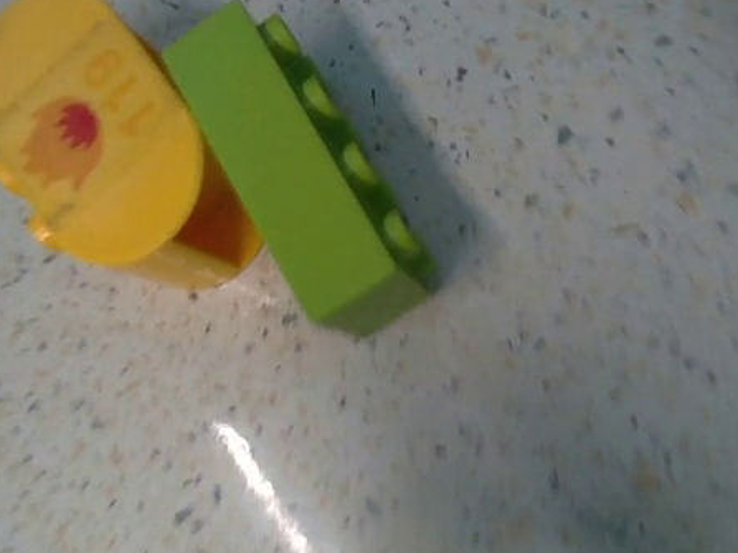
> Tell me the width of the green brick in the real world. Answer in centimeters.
about 2.6 cm
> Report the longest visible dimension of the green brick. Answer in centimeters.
about 6.8 cm
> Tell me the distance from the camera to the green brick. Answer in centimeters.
about 11.9 cm
